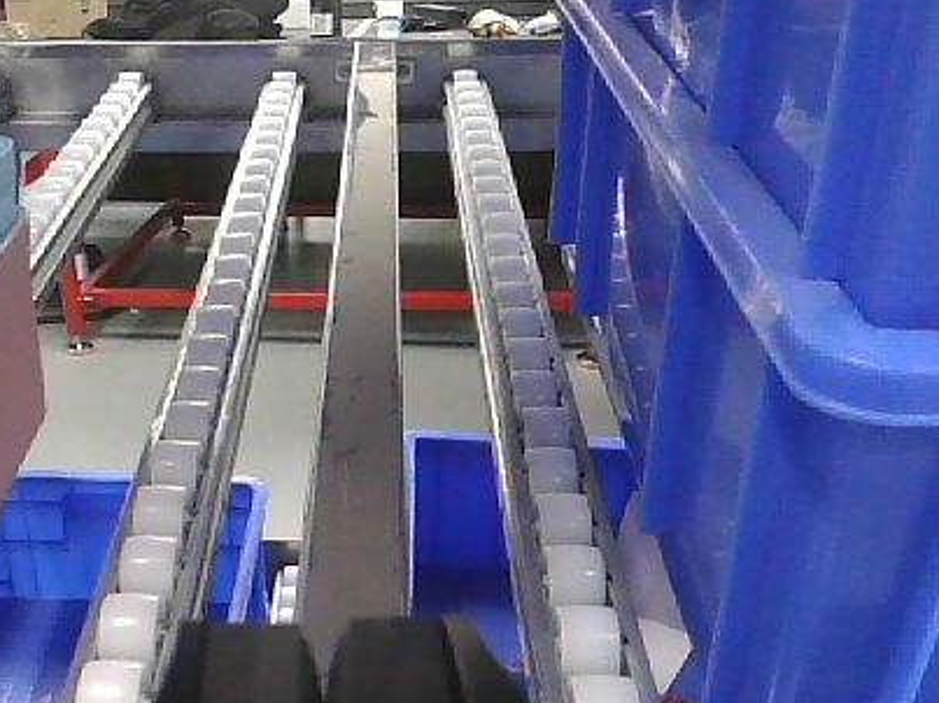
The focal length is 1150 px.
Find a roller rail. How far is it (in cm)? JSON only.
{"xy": [187, 457], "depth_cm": 51.0}
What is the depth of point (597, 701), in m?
0.381
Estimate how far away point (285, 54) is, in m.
1.081
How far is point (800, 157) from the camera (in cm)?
29.4
